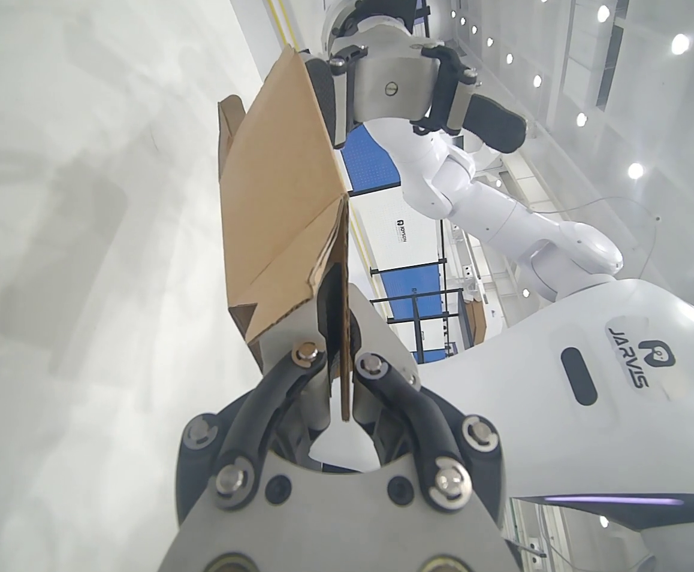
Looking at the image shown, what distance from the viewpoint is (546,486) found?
32.4 centimetres

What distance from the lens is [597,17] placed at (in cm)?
341.4

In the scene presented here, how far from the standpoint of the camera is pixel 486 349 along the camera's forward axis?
0.447 metres

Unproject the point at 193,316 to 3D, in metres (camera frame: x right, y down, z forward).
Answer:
(-0.160, 0.032, 0.294)

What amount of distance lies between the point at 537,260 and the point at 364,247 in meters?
3.480

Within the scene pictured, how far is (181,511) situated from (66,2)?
1.133 feet

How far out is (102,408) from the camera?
0.191 m

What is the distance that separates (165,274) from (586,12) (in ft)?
19.929

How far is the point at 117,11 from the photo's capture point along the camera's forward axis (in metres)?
0.231

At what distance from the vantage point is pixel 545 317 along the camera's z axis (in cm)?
40.0

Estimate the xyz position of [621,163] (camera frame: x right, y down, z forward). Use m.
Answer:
(3.825, -1.710, 3.784)

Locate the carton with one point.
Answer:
(275, 205)

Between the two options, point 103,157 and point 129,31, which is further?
point 129,31

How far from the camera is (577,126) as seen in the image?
14.210ft

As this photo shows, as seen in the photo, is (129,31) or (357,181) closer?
(129,31)

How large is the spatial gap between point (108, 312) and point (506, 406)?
44.4cm

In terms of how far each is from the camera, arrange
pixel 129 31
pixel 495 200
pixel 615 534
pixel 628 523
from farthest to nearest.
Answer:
1. pixel 615 534
2. pixel 495 200
3. pixel 628 523
4. pixel 129 31

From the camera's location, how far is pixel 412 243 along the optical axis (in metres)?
3.850
